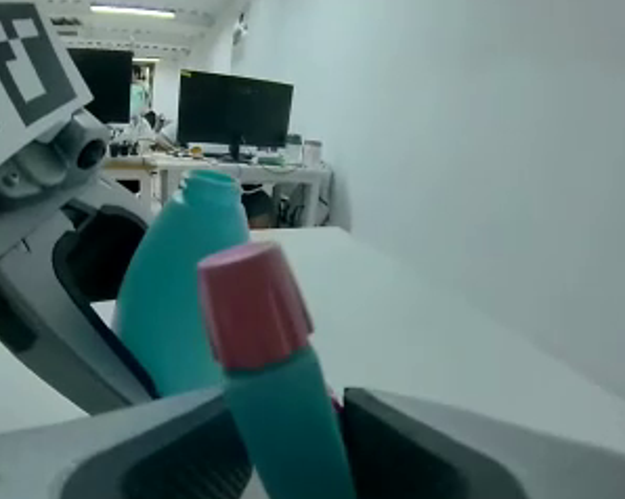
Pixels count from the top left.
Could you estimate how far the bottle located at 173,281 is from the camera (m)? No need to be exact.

~0.13 m.

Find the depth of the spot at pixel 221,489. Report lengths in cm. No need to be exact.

~8 cm.

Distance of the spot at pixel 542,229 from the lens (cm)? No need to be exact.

~87 cm.

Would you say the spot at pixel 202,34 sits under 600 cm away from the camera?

Yep.

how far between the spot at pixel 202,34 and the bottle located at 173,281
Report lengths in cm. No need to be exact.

~537 cm.

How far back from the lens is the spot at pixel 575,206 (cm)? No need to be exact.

~77 cm.

